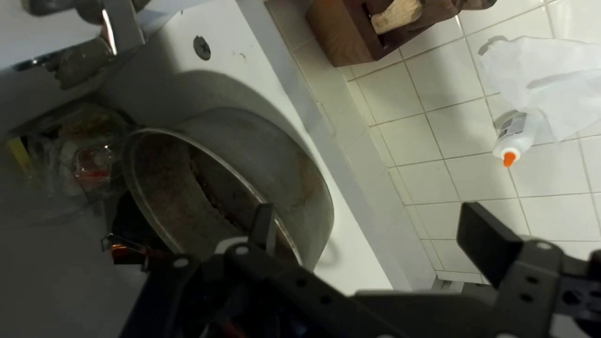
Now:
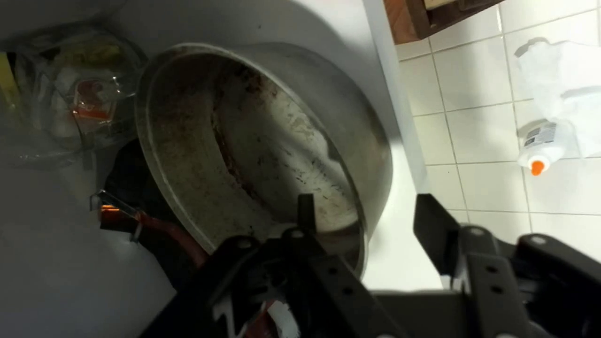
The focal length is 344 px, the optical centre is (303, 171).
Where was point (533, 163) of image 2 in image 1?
[505, 154]
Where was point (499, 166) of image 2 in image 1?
[483, 157]
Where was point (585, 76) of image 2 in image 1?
[545, 67]
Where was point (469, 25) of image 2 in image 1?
[432, 32]
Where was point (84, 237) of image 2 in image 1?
[102, 273]
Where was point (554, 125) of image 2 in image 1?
[524, 114]
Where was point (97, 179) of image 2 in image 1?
[106, 224]
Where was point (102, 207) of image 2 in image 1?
[112, 247]
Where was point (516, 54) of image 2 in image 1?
[479, 53]
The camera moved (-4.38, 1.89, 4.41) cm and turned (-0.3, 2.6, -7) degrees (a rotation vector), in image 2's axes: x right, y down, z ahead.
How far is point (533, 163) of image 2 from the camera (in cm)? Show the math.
In image 1: (505, 154)
Lens distortion: small
With the camera's turn undone = (505, 154) rotated by (0.3, -2.6, 7) degrees = (485, 176)
Parallax in x = 485 - 533 = -48 px
Pixels from centre = 485 - 303 = 182 px
Depth = (focal length * move right - pixels from centre * move ahead) / parallax = (344 * (-4.38) - 182 * 4.41) / (-48) = (-1506.72 - 802.62) / (-48) = -2309.34 / (-48) = 48.1 cm
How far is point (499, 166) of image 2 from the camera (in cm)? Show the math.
In image 1: (483, 157)
Lens distortion: small
With the camera's turn undone = (483, 157) rotated by (0.3, -2.6, 7) degrees = (464, 176)
Parallax in x = 464 - 499 = -35 px
Pixels from centre = 464 - 303 = 161 px
Depth = (focal length * move right - pixels from centre * move ahead) / parallax = (344 * (-4.38) - 161 * 4.41) / (-35) = (-1506.72 - 710.01) / (-35) = -2216.73 / (-35) = 63.3 cm
